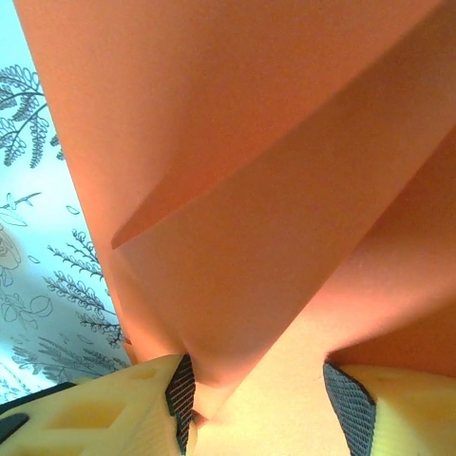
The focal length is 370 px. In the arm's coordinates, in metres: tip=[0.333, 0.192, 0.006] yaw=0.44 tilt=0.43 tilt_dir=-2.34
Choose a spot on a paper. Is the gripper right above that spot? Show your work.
Paper: at (293, 142)
Spot straight below the gripper: (272, 366)
Gap right in the image ≈ 0.004 m
Gap up in the image ≈ 0.059 m
Image right, in the arm's axes = (cos(yaw), sin(yaw)) = (cos(0.44), sin(0.44)) = (0.905, 0.426)
Image up, in the arm's axes = (-sin(yaw), cos(yaw)) = (-0.426, 0.905)
Move = gap right × image right + gap up × image up = 0.004 × (0.905, 0.426) + 0.059 × (-0.426, 0.905) = (-0.022, 0.055) m
Target = tip + move = (0.333, 0.192) + (-0.022, 0.055) = (0.311, 0.247) m
Length of the move = √((-0.022)² + 0.055²) = 0.059 m
Lined up (within 0.02 m)? 0.059 ≥ 0.02, so no
